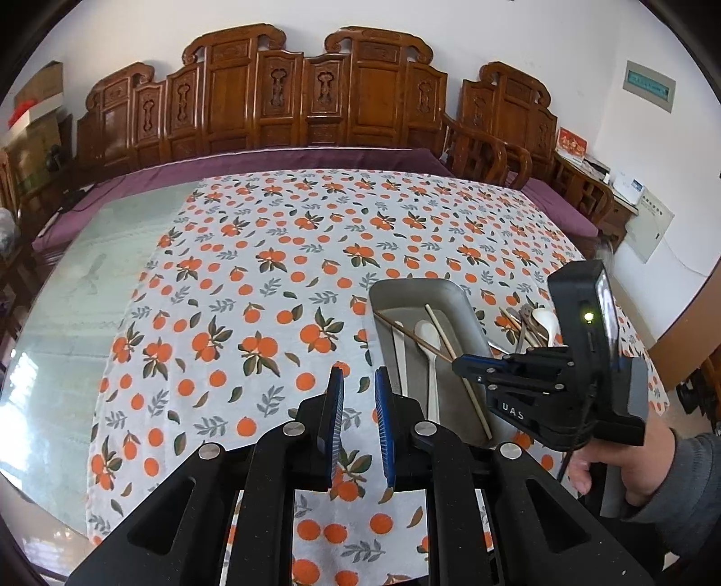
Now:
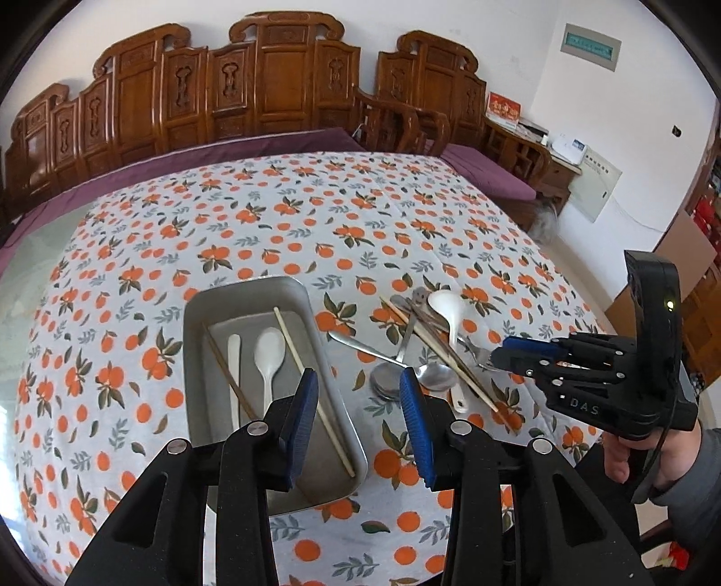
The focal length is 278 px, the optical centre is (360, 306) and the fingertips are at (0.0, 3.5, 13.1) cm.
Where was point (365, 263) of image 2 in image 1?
[485, 280]
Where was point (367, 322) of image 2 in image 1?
[493, 325]
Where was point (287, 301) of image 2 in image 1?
[440, 301]
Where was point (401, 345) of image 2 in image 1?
[517, 346]
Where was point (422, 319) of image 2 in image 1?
[530, 328]
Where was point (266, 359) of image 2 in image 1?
[429, 345]
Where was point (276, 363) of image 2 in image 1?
[436, 350]
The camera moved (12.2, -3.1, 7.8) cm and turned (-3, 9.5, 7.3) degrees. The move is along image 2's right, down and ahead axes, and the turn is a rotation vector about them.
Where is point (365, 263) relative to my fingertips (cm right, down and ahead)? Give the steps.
Same point in image 1: (485, 280)
Lens distortion: too large to triangulate
Depth ≈ 38.1 cm
Right of the camera = (x - centre x) × depth / focal length = (365 - 360) × 38.1 / 278 = 0.7 cm
Down from the camera = (y - centre y) × depth / focal length = (263 - 306) × 38.1 / 278 = -5.9 cm
Offset = (right, down, depth) - fingertips = (0.7, -5.9, 38.1) - (0.0, 3.5, 13.1) = (0.7, -9.4, 25.0) cm
Between the fingers? no
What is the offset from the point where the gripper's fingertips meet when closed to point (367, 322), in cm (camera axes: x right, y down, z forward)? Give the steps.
Same point in image 1: (493, 325)
Lens distortion: too large to triangulate
Depth ≈ 32.0 cm
Right of the camera = (x - centre x) × depth / focal length = (367 - 360) × 32.0 / 278 = 0.8 cm
Down from the camera = (y - centre y) × depth / focal length = (322 - 306) × 32.0 / 278 = 1.8 cm
Offset = (right, down, depth) - fingertips = (0.8, 1.8, 32.0) - (0.0, 3.5, 13.1) = (0.8, -1.7, 18.9) cm
Between the fingers? no
